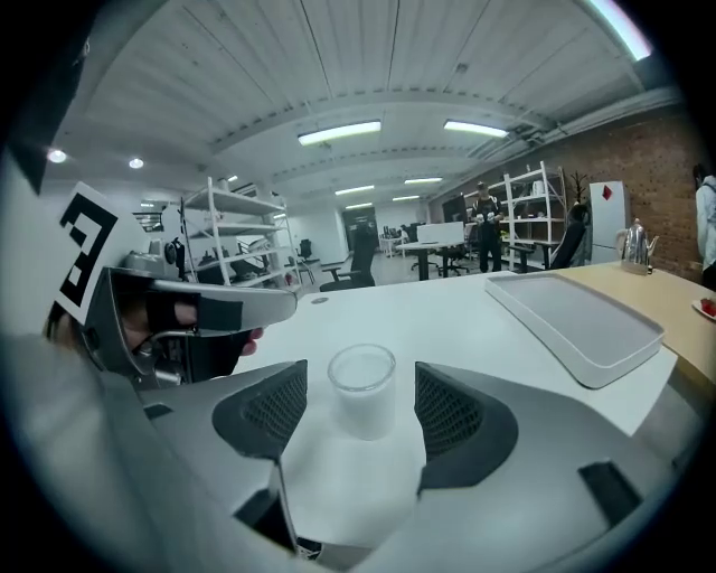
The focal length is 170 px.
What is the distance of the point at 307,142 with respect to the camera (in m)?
1.979

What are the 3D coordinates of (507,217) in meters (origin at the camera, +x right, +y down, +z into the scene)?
(3.300, -1.437, 2.886)

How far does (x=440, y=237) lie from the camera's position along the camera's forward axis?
2.090 meters

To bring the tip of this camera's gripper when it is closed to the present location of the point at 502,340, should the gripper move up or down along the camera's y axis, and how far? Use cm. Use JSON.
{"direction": "down", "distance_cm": 4.4}

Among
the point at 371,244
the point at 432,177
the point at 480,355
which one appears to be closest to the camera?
the point at 480,355

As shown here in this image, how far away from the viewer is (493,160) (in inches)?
115.75

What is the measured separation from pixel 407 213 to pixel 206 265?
5.597 metres

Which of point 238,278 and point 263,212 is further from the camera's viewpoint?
point 263,212

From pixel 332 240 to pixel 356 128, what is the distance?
4.258 m

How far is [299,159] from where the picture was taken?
9.856ft

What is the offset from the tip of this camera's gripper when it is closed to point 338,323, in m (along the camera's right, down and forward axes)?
(-0.040, 0.046, 0.287)

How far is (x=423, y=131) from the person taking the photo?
244.2cm

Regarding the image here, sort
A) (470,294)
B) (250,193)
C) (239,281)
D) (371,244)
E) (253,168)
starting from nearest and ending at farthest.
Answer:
(470,294), (371,244), (239,281), (253,168), (250,193)

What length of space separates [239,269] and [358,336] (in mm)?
2934

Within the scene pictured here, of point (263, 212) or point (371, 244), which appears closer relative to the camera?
point (371, 244)

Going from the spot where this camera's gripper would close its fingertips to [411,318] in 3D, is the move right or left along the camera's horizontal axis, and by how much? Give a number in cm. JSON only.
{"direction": "right", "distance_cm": 12.5}

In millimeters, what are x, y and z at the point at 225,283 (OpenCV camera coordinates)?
(-1492, 14, 1613)

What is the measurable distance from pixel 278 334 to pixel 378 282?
3.082 metres

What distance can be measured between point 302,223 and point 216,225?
4.628 meters

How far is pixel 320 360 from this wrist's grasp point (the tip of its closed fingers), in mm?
197

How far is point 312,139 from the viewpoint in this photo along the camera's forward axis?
1923 mm

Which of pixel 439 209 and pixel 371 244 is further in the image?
pixel 439 209

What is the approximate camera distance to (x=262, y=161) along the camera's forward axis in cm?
267.3

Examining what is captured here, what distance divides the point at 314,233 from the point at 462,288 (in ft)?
19.876

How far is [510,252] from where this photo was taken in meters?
2.742

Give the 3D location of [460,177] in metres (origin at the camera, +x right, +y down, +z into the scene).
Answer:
(3.323, -3.427, 4.491)

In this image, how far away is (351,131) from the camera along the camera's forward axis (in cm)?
188.5
